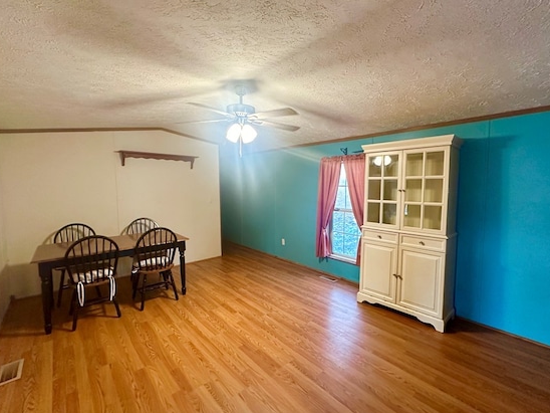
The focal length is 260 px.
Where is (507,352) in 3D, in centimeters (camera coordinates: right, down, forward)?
(205, 128, 233)

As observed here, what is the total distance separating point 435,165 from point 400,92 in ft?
2.88

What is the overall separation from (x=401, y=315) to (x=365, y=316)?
41 centimetres

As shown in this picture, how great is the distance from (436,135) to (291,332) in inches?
106

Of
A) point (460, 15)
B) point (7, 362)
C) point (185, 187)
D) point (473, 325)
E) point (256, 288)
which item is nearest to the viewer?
point (460, 15)

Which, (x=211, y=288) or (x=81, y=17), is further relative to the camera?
(x=211, y=288)

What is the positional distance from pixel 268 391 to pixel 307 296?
5.30 ft

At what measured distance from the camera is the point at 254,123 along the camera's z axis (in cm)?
274

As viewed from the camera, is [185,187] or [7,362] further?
[185,187]

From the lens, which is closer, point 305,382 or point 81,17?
point 81,17

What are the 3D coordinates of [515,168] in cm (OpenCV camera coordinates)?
(227, -36, 245)

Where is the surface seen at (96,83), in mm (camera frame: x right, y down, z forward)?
(-1484, -1021, 2153)

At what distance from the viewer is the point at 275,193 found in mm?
5121

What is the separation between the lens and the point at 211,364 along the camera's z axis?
2.18 metres

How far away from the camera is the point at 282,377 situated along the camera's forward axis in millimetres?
2027

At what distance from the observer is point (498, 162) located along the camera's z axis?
2541 millimetres

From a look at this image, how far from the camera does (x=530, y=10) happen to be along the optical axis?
1.21 metres

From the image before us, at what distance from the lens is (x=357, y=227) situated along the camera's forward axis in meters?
3.87

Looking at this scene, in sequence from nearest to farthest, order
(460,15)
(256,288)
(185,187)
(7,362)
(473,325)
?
(460,15) < (7,362) < (473,325) < (256,288) < (185,187)

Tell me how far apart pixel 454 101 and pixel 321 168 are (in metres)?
1.97

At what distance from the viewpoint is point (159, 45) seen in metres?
1.62

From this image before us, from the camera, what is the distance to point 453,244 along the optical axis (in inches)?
108

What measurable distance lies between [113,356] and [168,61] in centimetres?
243
